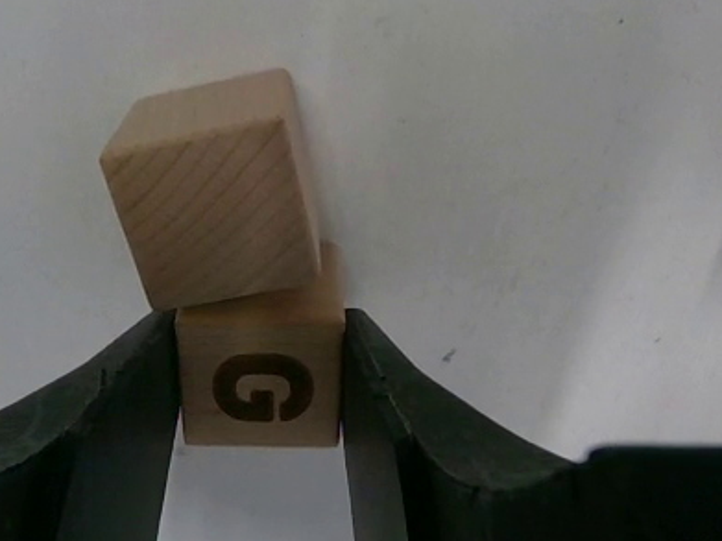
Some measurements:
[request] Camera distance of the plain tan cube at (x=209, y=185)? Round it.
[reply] Roughly 11 cm.
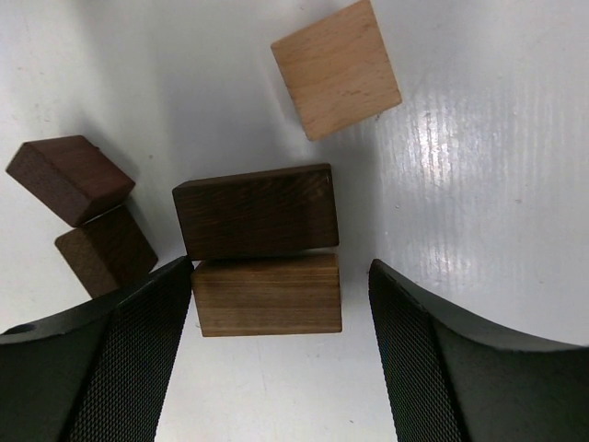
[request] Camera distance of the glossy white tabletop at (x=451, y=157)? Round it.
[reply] Roughly 13 cm.
